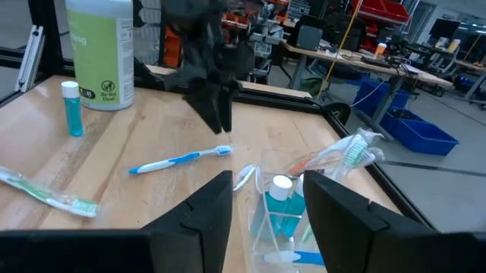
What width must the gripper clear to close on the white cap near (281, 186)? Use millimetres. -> I'd say 21 mm.
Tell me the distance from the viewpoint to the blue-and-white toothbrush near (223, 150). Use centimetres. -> That's 45.9 cm.
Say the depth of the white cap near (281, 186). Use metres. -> About 0.270 m from the camera.
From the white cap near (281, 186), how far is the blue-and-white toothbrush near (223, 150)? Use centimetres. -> That's roughly 20.7 cm.
